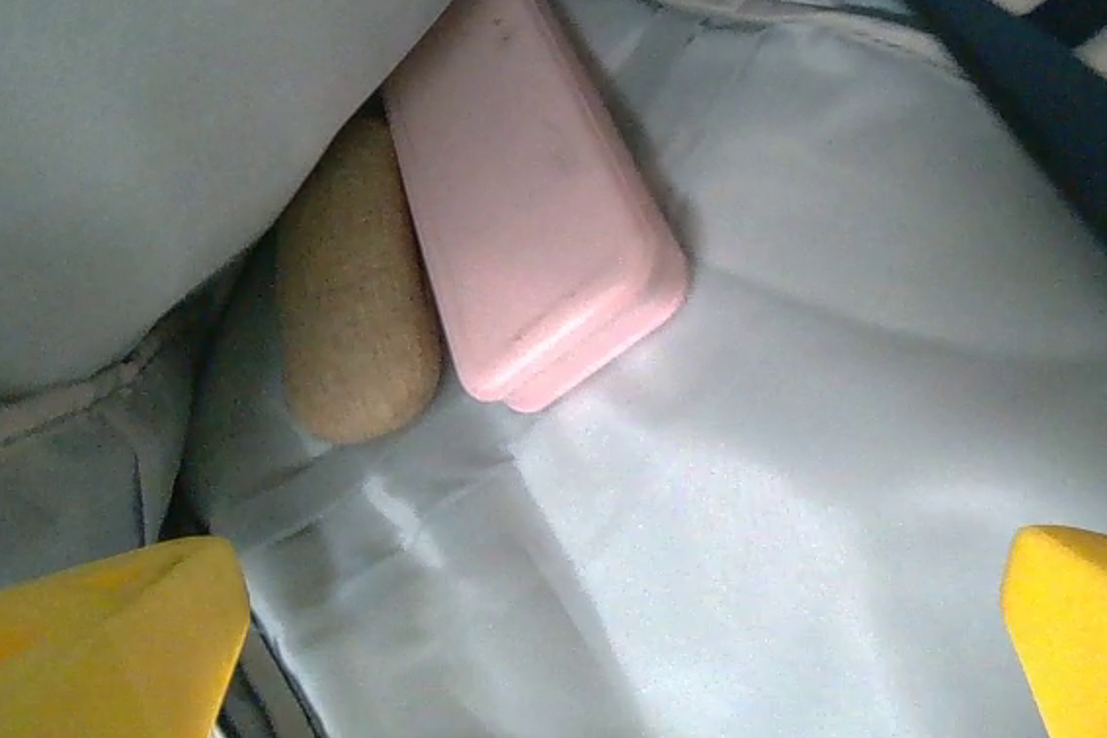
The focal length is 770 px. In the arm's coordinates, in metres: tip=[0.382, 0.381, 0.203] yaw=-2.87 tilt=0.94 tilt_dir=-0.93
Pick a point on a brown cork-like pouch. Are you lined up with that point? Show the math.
Brown cork-like pouch: pixel (360, 336)
Where the gripper would land, going straight down: (836, 589)
Offset right in the image ≈ -0.153 m
Offset up in the image ≈ 0.088 m
Image right, in the arm's axes = (cos(yaw), sin(yaw)) = (cos(-2.87), sin(-2.87)) = (-0.963, -0.268)
Image up, in the arm's axes = (-sin(yaw), cos(yaw)) = (0.268, -0.963)
Move = offset right × image right + offset up × image up = -0.153 × (-0.963, -0.268) + 0.088 × (0.268, -0.963) = (0.171, -0.044) m
Goal = tip + move = (0.382, 0.381) + (0.171, -0.044) = (0.553, 0.337) m
Length of the move = √(0.171² + (-0.044)²) = 0.177 m
Lined up (within 0.02 m)? 0.177 ≥ 0.02, so no
